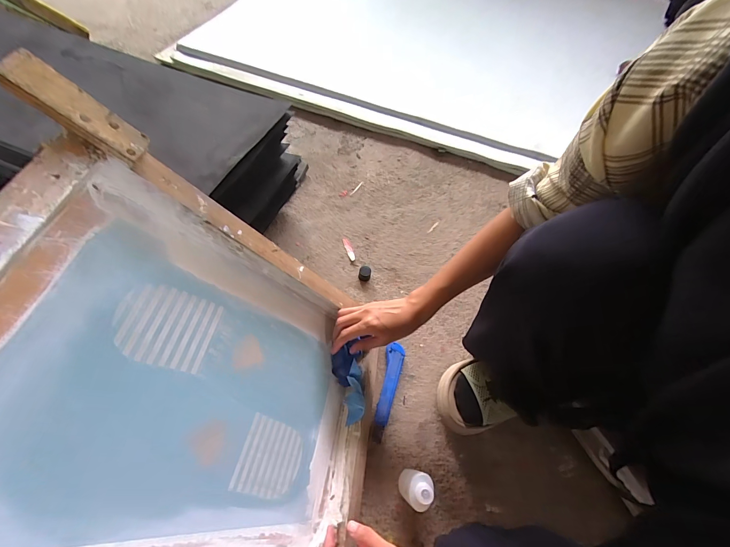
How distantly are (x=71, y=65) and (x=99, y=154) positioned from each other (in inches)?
21.21

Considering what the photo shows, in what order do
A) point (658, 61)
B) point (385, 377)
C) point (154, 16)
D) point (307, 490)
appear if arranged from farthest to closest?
point (154, 16) > point (385, 377) > point (307, 490) > point (658, 61)

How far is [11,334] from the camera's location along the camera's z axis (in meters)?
0.22

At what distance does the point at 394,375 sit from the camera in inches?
20.38

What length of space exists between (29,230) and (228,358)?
20.0cm

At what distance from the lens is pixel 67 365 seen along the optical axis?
24.1cm

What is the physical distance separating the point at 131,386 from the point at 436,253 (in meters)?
0.55

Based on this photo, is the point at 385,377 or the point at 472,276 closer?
the point at 472,276

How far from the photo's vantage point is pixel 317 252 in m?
0.64

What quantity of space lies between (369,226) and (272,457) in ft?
1.56

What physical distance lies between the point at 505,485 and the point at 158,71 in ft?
3.08

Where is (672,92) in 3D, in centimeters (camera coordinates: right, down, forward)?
(17.3, -10.2, 17.3)

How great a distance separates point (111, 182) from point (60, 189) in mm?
55

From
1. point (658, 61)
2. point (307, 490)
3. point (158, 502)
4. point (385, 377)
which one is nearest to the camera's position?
point (658, 61)

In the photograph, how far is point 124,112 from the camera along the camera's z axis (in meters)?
0.54

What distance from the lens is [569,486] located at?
467 millimetres

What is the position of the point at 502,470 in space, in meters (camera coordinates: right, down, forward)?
(0.210, 0.302, 0.471)

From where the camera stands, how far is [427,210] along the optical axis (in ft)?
2.39

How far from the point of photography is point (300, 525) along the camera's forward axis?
0.38 meters

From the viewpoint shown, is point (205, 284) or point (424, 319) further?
point (424, 319)

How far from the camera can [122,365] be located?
27.0cm

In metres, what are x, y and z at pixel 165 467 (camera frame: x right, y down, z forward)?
(-0.180, 0.176, 0.279)
